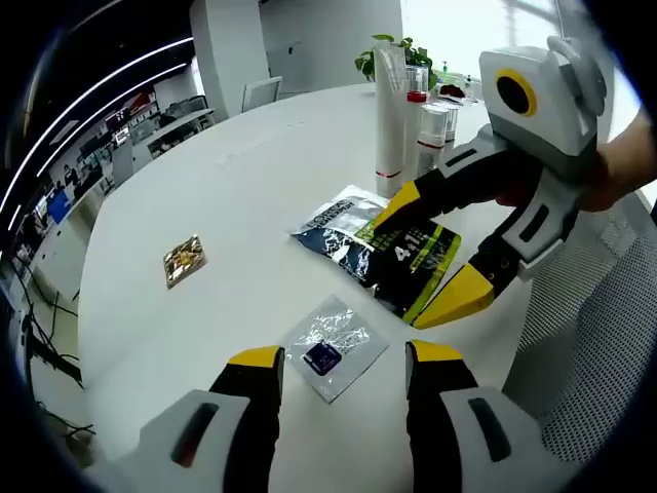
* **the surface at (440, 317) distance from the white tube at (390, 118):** 20 centimeters.
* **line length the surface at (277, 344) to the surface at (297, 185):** 23 centimeters.
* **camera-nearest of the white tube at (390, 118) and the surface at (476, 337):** The surface at (476, 337).
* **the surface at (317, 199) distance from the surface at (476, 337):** 24 centimeters.
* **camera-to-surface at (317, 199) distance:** 28 centimeters.
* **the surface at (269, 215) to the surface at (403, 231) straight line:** 17 centimeters.
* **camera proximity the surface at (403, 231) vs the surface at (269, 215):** The surface at (403, 231).
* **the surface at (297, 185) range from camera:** 31 centimeters.
